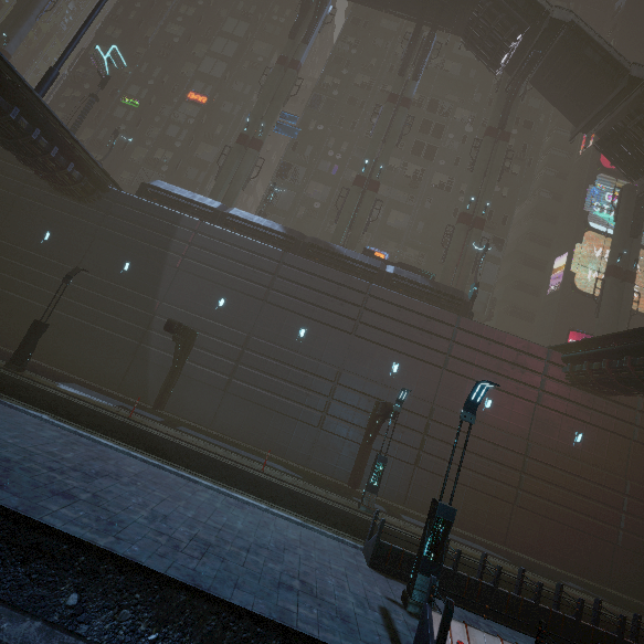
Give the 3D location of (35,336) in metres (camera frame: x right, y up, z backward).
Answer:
(-13.56, -0.66, -16.71)

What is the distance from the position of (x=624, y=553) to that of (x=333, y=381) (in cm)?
1907

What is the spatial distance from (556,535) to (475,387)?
17.9 metres

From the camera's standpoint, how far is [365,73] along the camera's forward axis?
39925 mm

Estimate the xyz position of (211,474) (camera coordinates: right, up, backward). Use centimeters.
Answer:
(-395, -543, -1274)

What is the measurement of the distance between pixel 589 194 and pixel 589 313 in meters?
12.8

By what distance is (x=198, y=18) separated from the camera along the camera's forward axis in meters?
39.2

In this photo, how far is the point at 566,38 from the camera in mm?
26302

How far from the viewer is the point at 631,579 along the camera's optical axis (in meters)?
20.2

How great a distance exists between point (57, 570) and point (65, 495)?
1.90 meters

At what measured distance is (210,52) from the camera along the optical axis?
38.0 metres

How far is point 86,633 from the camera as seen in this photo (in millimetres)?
5540

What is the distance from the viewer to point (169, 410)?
21.0 m

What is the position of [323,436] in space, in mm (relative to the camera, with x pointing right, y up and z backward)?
(61, -6756, -21049)

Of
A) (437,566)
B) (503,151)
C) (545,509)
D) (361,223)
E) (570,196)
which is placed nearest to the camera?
(437,566)

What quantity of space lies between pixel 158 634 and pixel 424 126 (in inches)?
1768

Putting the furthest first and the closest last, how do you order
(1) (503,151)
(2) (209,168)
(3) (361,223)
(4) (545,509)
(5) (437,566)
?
(2) (209,168), (1) (503,151), (3) (361,223), (4) (545,509), (5) (437,566)

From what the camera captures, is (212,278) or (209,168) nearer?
(212,278)

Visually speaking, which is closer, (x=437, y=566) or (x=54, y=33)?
(x=437, y=566)

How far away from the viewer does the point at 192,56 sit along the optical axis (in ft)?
130

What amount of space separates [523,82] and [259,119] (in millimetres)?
23841

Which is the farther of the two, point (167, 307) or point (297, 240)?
point (297, 240)

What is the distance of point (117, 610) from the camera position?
5879 millimetres
